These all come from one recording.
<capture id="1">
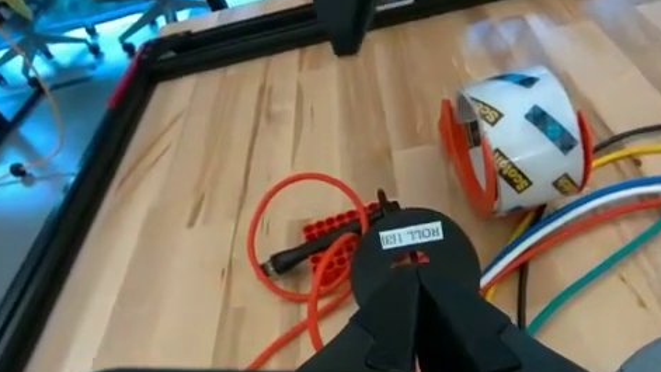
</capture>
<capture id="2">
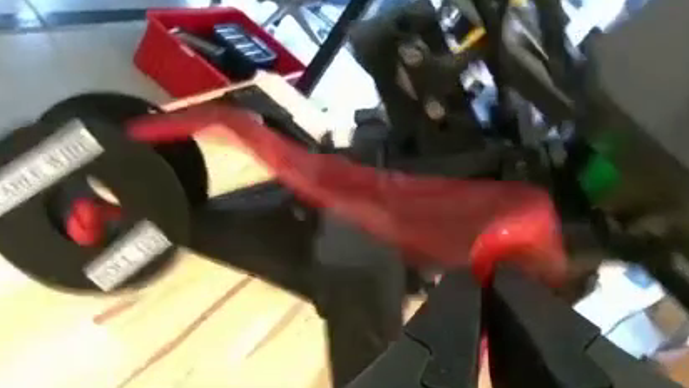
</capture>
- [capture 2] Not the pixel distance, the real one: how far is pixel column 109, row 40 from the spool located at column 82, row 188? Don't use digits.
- Two hundred twelve centimetres
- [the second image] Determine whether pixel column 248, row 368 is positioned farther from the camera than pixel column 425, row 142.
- Yes
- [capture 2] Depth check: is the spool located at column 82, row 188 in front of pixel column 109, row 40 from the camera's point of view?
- Yes
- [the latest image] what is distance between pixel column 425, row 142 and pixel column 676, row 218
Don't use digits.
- Eight centimetres
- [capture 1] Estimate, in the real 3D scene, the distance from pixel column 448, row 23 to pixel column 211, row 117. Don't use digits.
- Twenty-eight centimetres
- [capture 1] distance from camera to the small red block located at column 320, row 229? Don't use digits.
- Thirty-one centimetres
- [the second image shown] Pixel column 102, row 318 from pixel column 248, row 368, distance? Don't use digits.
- Ten centimetres
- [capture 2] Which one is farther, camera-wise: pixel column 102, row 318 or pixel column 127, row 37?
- Pixel column 127, row 37
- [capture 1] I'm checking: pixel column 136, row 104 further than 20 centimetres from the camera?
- Yes
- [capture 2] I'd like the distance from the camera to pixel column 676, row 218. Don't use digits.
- Fifteen centimetres
